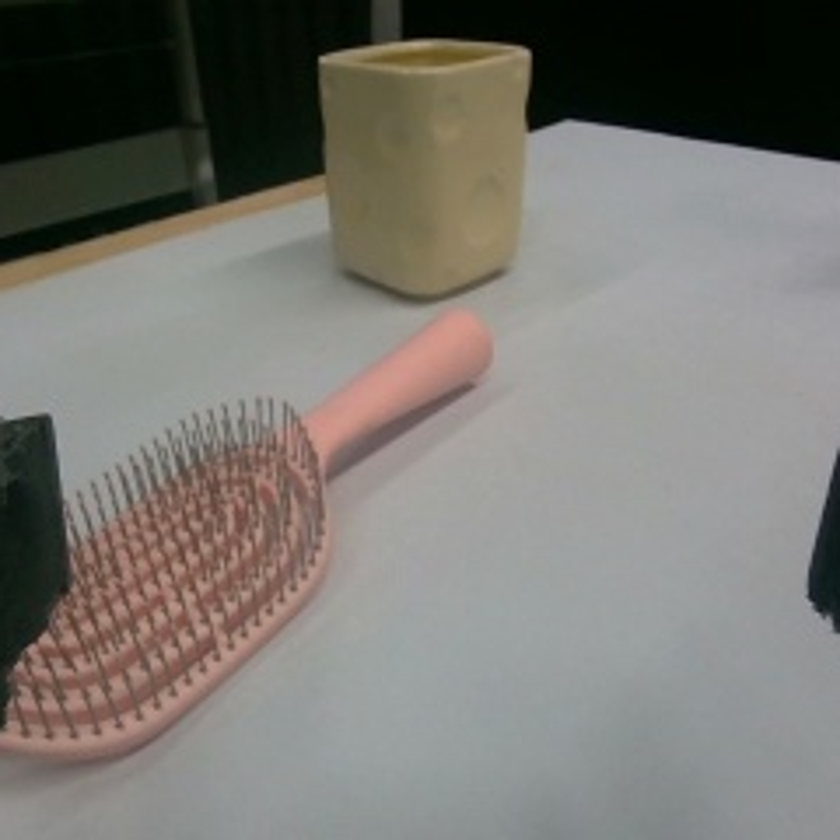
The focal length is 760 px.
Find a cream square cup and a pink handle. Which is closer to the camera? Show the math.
Cream square cup: pixel (421, 96), depth ~ 32.6 cm
Pink handle: pixel (435, 362), depth ~ 28.7 cm
Compare the depths: 28.7 < 32.6
Closer to the camera: pink handle
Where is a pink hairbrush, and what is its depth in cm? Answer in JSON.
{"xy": [201, 530], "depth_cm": 22.3}
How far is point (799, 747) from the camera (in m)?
0.175
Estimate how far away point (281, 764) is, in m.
0.176
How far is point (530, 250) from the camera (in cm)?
44.3
